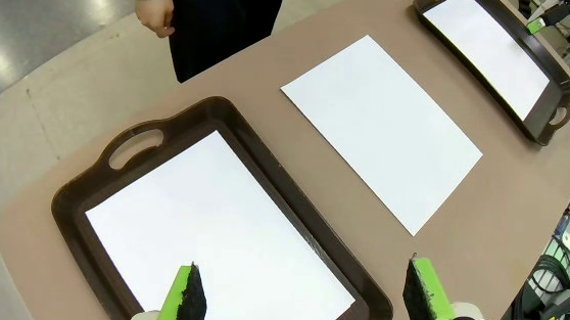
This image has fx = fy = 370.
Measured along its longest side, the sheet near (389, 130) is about 29.4 cm.
